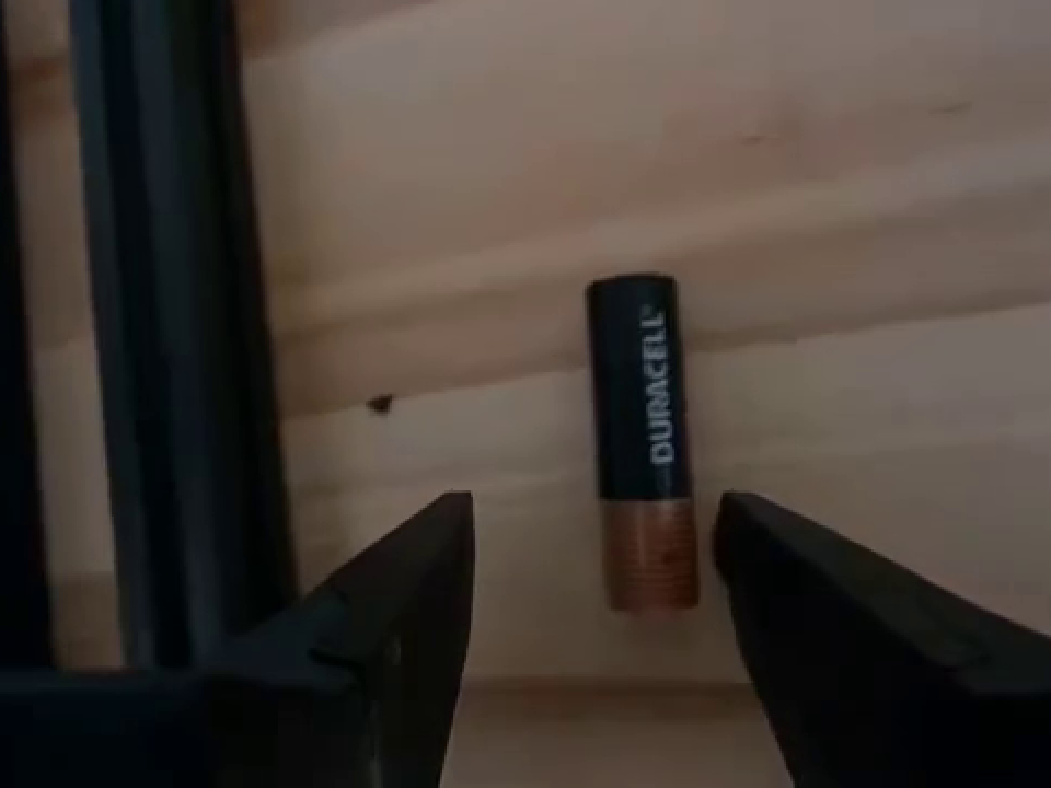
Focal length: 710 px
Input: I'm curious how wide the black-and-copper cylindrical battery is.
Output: 1.3cm.
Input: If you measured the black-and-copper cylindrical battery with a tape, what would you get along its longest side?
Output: 5.0cm.
